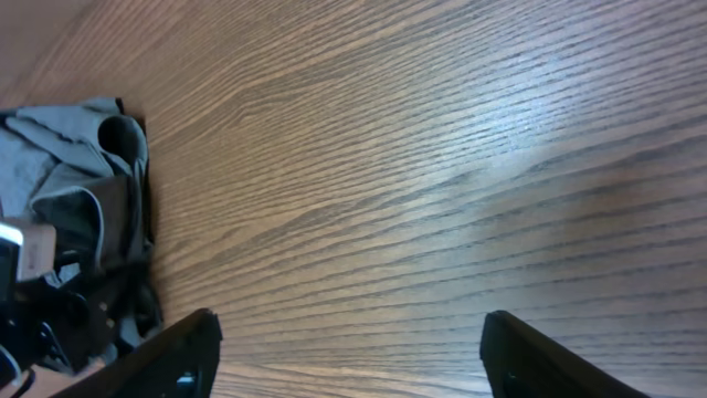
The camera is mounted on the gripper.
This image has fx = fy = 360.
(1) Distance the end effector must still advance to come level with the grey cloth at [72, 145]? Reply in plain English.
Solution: Along the tool axis, the grey cloth at [72, 145] sits beyond the tool tip by 10.9 in.
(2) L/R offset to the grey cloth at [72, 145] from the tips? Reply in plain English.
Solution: The off-center distance of the grey cloth at [72, 145] from the gripper centerline is 11.2 in to the left.
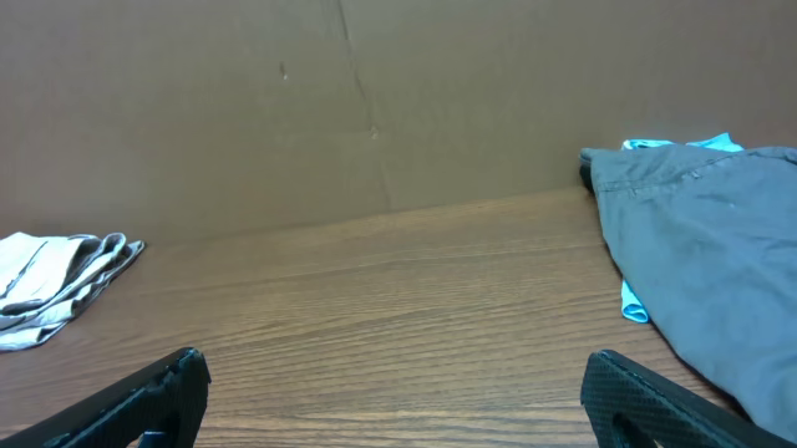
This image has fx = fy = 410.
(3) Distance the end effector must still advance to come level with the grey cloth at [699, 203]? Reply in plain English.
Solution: Along the tool axis, the grey cloth at [699, 203] sits beyond the tool tip by 11.4 in.
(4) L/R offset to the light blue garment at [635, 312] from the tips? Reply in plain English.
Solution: The off-center distance of the light blue garment at [635, 312] from the gripper centerline is 8.0 in to the right.
